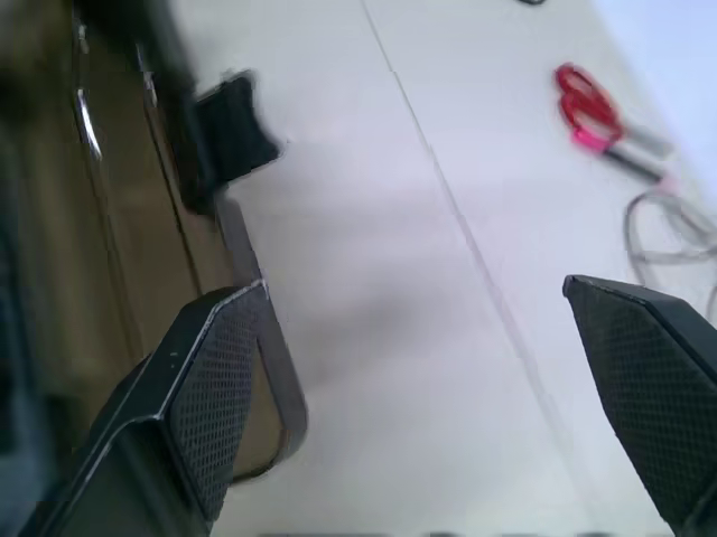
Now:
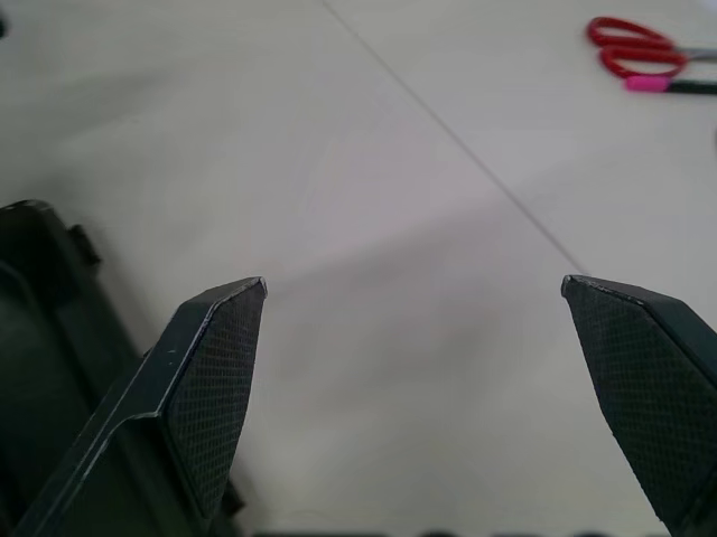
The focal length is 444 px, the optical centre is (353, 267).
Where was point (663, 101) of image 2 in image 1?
[598, 160]
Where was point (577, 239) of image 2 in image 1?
[500, 261]
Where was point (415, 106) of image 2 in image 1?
[390, 73]
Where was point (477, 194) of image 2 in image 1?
[425, 185]
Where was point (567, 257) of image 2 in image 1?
[487, 275]
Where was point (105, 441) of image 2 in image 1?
on the gripper
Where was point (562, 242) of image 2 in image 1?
[487, 259]
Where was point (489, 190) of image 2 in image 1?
[436, 186]
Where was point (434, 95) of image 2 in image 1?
[411, 70]
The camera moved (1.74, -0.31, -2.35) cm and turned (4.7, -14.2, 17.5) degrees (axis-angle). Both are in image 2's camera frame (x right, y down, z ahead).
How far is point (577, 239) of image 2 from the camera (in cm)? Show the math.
Same point in image 1: (500, 261)
Lens distortion: small
With the camera's turn undone = (500, 261) rotated by (-4.7, 14.2, -17.5) degrees = (629, 231)
Shift in x = 629 - 577 = 52 px
Pixels from centre = 629 - 353 = 276 px
Depth = (focal length × move right - pixels from centre × move ahead) / shift = (444 × 1.74 - 276 × (-2.35)) / 52 = (772.56 - (-648.6)) / 52 = 1421.16 / 52 = 27.3 cm
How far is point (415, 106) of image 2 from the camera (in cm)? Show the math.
Same point in image 1: (390, 73)
Lens distortion: small
With the camera's turn undone = (390, 73) rotated by (-4.7, 14.2, -17.5) degrees = (444, 90)
Shift in x = 444 - 415 = 29 px
Pixels from centre = 444 - 353 = 91 px
Depth = (focal length × move right - pixels from centre × move ahead) / shift = (444 × 1.74 - 91 × (-2.35)) / 29 = (772.56 - (-213.85)) / 29 = 986.41 / 29 = 34.0 cm
